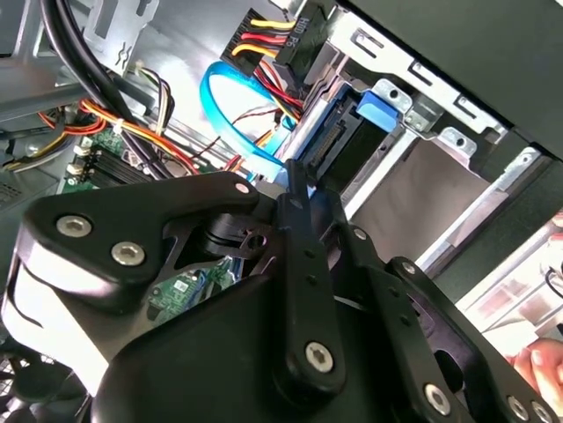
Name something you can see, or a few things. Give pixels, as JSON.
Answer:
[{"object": "light-blue data cable", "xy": [222, 125]}]

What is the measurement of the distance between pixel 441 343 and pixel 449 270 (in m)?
0.07

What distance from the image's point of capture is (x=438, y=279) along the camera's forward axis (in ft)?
0.52

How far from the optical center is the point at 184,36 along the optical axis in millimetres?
280

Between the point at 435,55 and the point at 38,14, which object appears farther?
the point at 38,14

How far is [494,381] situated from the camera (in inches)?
3.19

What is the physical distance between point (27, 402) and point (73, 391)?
0.111 ft

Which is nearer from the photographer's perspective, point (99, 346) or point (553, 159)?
point (99, 346)

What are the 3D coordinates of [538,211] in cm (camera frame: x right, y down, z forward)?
(10.6, 0.1, 14.1)

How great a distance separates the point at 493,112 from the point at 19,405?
0.40 m

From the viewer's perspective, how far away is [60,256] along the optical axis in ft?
0.21

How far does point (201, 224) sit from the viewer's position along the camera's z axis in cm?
10.6

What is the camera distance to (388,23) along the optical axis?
11.7 centimetres

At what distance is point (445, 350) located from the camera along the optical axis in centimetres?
9.8

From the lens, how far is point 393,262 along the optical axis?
11.7 centimetres

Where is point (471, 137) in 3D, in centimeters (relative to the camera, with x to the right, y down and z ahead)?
(8.0, -3.0, 14.5)

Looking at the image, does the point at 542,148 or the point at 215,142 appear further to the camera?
the point at 215,142

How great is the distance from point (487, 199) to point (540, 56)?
0.06 metres
